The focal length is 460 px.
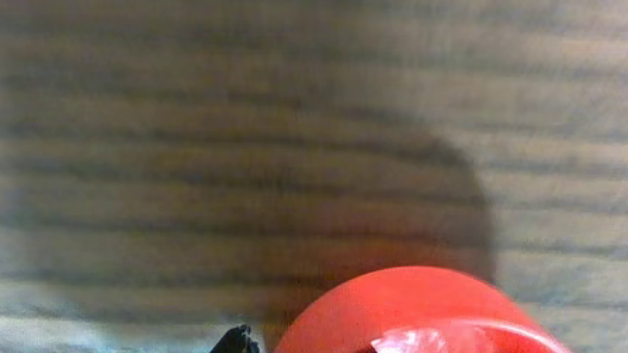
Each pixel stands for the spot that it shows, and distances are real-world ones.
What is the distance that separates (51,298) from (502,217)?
107 mm

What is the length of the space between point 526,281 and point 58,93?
0.385ft

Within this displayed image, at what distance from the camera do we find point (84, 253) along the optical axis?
0.321ft

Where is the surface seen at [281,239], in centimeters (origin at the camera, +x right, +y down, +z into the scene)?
(-0.8, 1.5, 10.4)

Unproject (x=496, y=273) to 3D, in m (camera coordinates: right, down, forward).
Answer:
(0.046, 0.024, 0.115)

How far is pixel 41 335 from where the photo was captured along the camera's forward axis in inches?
3.94

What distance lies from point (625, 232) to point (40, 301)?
0.144m

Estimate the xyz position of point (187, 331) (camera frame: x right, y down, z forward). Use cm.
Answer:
(-3.0, 3.7, 10.5)

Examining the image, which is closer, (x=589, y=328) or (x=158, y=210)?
(x=158, y=210)

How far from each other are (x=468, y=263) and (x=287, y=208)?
4.8 cm

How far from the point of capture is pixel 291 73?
9.7cm

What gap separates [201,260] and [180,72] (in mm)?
41

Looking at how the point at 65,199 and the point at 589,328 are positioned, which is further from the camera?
the point at 589,328

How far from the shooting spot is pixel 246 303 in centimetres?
10.6

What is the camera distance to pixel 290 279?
10.7 cm

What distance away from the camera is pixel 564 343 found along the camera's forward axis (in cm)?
12.3

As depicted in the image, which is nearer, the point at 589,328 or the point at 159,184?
the point at 159,184

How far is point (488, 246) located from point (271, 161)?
0.189 feet

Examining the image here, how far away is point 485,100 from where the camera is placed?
105 millimetres

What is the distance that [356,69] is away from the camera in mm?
99

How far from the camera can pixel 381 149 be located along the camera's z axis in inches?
4.08
